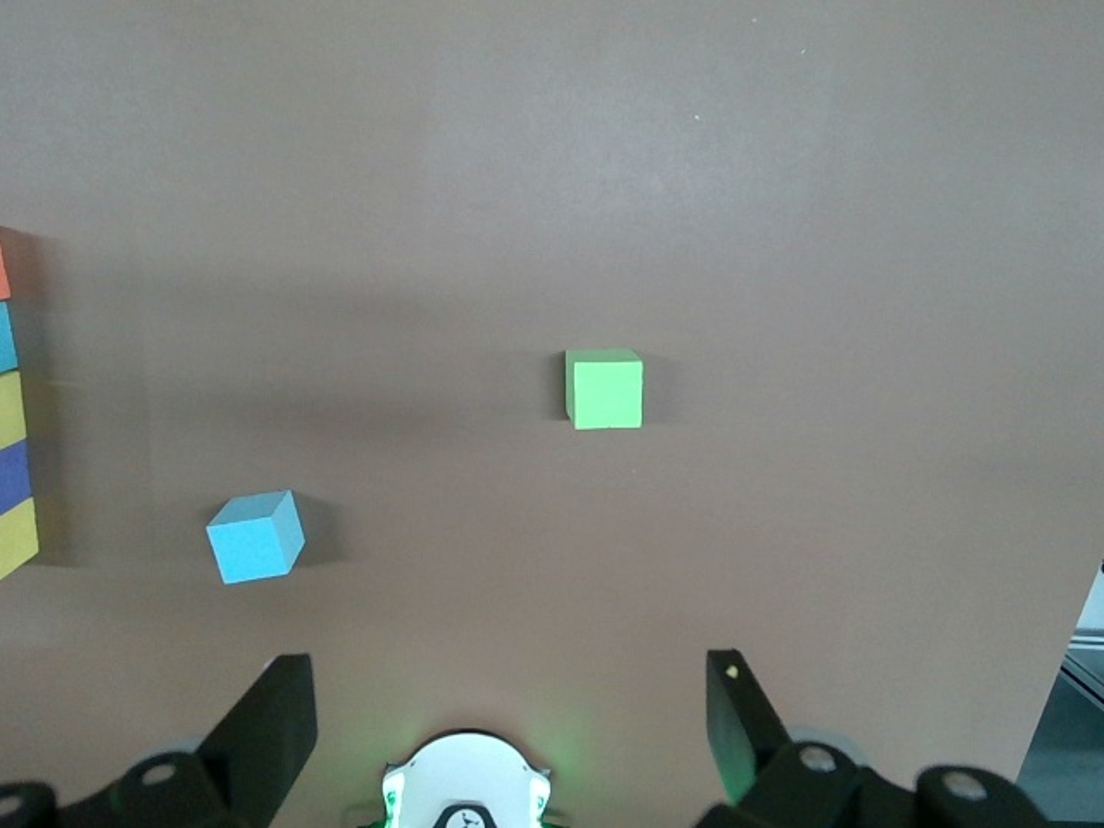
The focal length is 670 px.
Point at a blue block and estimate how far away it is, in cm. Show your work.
Pixel: (254, 533)
Edge pixels: (211, 544), (301, 529)
Span in pixels = sqrt((301 - 211)^2 + (544 - 529)^2) = 91 px
Actual span: about 7.8 cm
Distance from the camera = focal length * actual span / span in pixels = 670 * 7.8 / 91 = 57.4 cm
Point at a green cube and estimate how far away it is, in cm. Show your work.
Pixel: (604, 378)
Edge pixels: (566, 388), (642, 388)
Span in pixels = 642 - 566 = 76 px
Actual span: about 6.5 cm
Distance from the camera = focal length * actual span / span in pixels = 670 * 6.5 / 76 = 57.3 cm
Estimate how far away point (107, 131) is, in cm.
54.1
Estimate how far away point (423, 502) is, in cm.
65.5
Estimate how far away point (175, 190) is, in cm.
55.7
